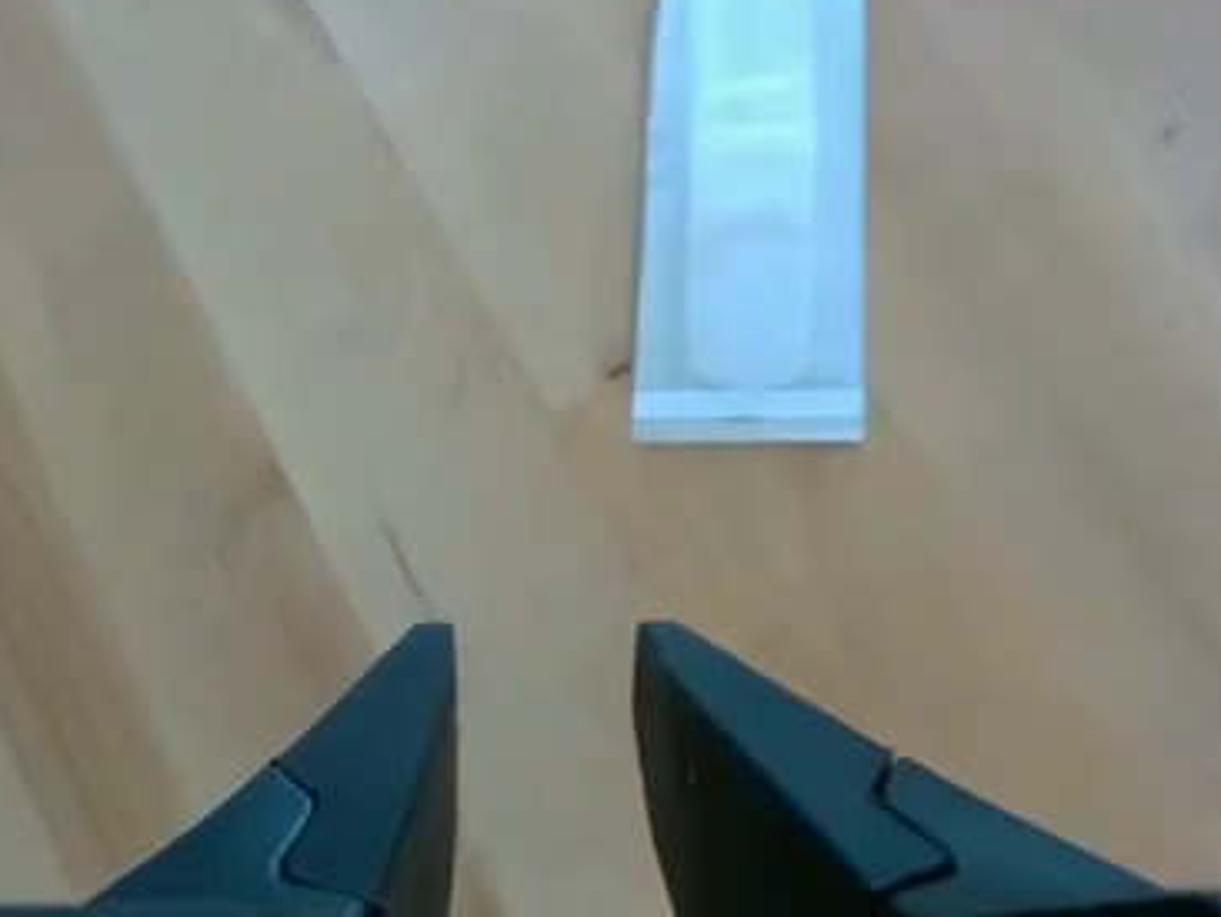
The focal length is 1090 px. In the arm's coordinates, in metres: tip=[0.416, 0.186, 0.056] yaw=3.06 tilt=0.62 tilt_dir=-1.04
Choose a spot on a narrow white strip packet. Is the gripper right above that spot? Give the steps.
Narrow white strip packet: at (752, 178)
Where the gripper would land: (685, 668)
Gap right in the picture ~ 0.012 m
Gap up in the picture ~ 0.077 m
Picture right, in the arm's axes = (cos(yaw), sin(yaw)) = (cos(3.06), sin(3.06)) = (-0.997, 0.082)
Picture up, in the arm's axes = (-sin(yaw), cos(yaw)) = (-0.082, -0.997)
Move = gap right * picture right + gap up * picture up = 0.012 * (-0.997, 0.082) + 0.077 * (-0.082, -0.997) = (-0.018, -0.076) m
New position = tip + move = (0.416, 0.186) + (-0.018, -0.076) = (0.398, 0.110) m
Distance to move = sqrt((-0.018)**2 + (-0.076)**2) = 0.078 m
Lined up (within 0.02 m)? 0.078 >= 0.02, so no
